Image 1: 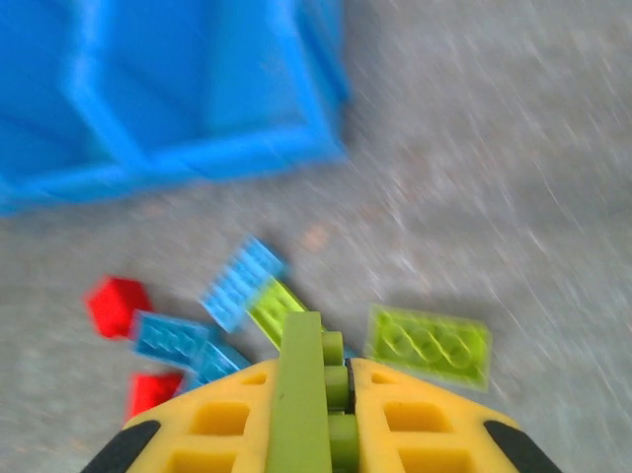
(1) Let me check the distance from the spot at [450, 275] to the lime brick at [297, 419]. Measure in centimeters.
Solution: ~20.0 centimetres.
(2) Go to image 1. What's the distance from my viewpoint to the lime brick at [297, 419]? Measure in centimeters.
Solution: ~6.4 centimetres.
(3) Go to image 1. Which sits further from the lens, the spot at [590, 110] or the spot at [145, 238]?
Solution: The spot at [145, 238].
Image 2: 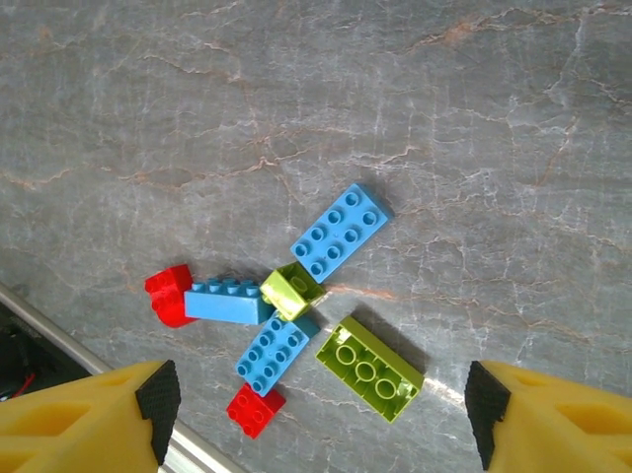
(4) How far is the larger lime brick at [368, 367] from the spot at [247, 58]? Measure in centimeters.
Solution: ~23.5 centimetres.
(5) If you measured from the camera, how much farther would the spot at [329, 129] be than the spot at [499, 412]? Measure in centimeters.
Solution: ~18.5 centimetres.
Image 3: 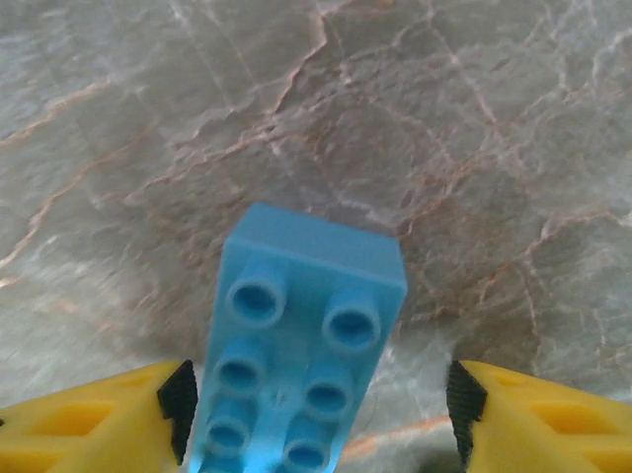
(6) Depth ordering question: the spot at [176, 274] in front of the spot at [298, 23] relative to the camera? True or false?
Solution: False.
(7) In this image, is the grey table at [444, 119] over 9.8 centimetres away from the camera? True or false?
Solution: False.
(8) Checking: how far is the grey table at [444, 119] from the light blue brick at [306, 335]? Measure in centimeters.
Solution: ~4.7 centimetres.
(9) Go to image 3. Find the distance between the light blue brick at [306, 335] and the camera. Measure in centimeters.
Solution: ~6.8 centimetres.
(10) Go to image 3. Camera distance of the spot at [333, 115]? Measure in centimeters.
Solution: ~7.3 centimetres.
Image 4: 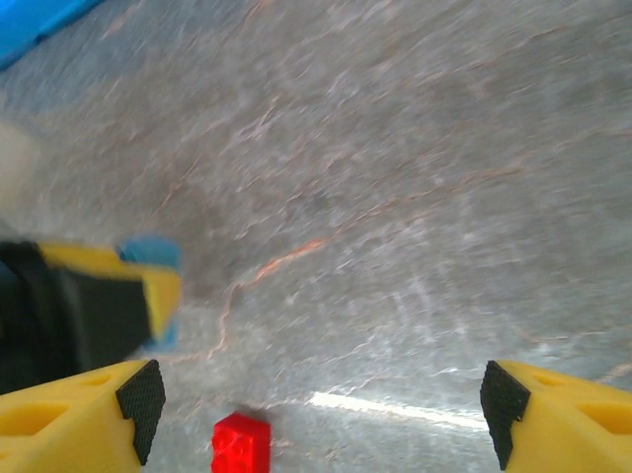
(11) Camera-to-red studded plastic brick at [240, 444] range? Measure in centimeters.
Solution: ~23.3 centimetres.
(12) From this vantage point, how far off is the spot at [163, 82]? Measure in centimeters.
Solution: ~29.8 centimetres.
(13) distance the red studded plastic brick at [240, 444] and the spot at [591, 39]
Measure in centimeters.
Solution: ~27.8 centimetres.
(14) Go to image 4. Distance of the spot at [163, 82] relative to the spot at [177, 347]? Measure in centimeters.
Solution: ~20.4 centimetres.
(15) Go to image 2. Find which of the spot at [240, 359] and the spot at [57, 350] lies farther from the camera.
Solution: The spot at [57, 350].
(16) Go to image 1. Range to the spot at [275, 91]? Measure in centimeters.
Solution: ~32.6 centimetres.
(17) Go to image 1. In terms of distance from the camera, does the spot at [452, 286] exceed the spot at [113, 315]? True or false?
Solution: False.
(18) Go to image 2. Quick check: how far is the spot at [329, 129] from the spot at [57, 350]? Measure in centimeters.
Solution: ~36.1 centimetres.
